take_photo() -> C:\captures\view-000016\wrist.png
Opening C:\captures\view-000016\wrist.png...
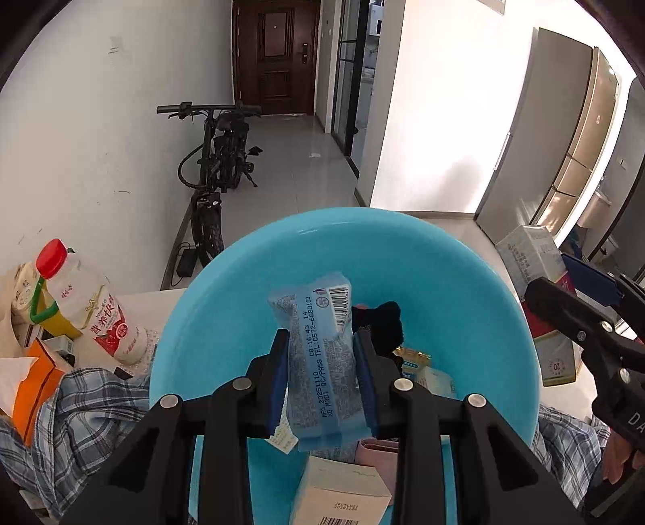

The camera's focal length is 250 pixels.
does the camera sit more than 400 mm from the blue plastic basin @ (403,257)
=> Nope.
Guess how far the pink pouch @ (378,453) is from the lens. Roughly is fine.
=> 162 mm.
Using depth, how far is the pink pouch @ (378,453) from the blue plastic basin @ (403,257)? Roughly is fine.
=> 173 mm.
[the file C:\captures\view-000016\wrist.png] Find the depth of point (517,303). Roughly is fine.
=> 173 mm.
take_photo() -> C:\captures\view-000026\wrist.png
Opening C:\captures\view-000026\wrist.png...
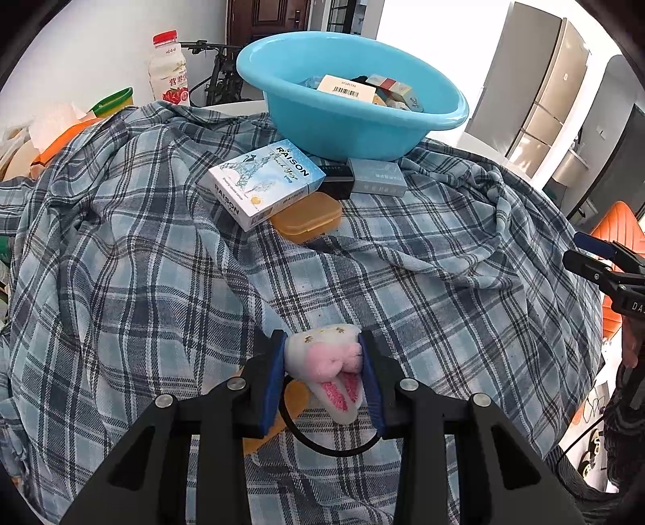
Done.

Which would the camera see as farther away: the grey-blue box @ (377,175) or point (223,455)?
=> The grey-blue box @ (377,175).
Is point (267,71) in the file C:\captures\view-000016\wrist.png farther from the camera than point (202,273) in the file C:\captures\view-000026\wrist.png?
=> Yep.
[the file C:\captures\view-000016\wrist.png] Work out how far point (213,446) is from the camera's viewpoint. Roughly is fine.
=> 49 mm.
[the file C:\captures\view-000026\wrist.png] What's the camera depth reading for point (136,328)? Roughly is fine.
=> 133 mm.
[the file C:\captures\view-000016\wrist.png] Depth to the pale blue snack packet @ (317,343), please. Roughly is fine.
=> 99 mm.
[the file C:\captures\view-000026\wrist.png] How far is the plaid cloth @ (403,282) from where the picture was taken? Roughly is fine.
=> 204 mm.
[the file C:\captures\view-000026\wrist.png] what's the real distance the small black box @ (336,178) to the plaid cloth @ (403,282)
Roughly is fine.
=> 120 mm.
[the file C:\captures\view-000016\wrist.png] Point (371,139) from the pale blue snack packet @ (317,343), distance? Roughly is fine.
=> 1544 mm.
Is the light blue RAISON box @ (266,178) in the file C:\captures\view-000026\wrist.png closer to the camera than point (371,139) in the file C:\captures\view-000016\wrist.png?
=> Yep.
